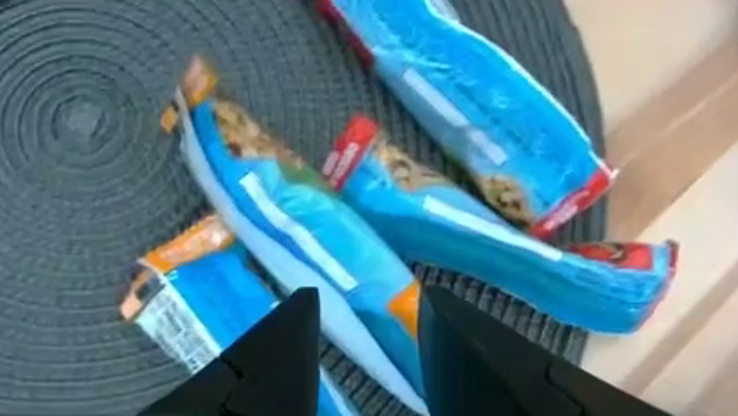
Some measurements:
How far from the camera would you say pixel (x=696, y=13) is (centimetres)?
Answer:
26 centimetres
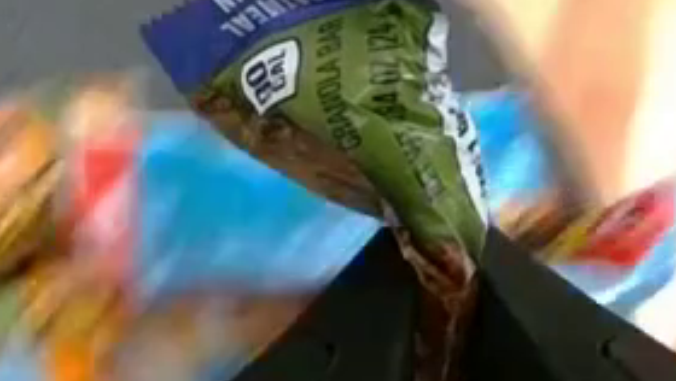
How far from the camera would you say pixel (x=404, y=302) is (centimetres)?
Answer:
8 centimetres
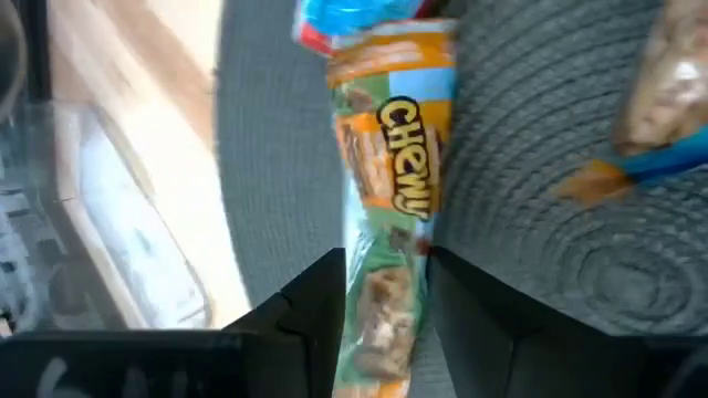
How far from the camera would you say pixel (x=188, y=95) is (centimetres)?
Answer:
20 centimetres
